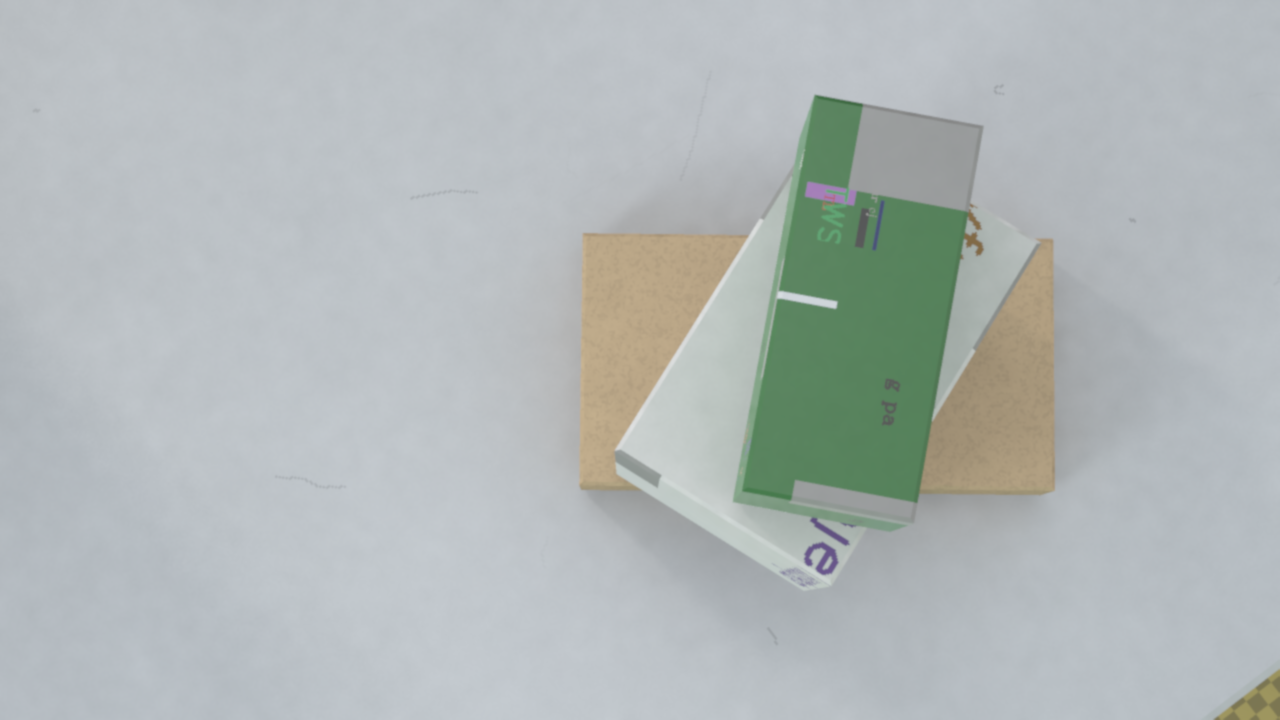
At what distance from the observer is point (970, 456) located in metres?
0.52

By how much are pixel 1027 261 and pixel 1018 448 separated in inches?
3.12

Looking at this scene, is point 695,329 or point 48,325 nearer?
point 695,329

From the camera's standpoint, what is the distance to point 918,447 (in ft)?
1.34

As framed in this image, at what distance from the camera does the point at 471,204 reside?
0.55 m

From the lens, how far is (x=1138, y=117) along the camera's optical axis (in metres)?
0.55

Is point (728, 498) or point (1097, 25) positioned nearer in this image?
point (728, 498)

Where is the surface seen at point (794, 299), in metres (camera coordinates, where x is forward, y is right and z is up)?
(0.411, 0.026, 0.010)

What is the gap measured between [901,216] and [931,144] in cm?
1.4

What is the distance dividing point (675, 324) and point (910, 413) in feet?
0.40

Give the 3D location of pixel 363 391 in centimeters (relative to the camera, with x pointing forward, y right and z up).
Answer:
(54.3, -6.2, -0.7)

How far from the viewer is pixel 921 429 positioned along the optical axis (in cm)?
40.9

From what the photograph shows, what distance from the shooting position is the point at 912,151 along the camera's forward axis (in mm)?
414

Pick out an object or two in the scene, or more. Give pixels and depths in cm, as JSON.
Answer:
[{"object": "box", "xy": [858, 315], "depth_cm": 41.1}]

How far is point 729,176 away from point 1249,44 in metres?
0.12

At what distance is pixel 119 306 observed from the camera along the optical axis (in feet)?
1.79

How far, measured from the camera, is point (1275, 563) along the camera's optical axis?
539 mm
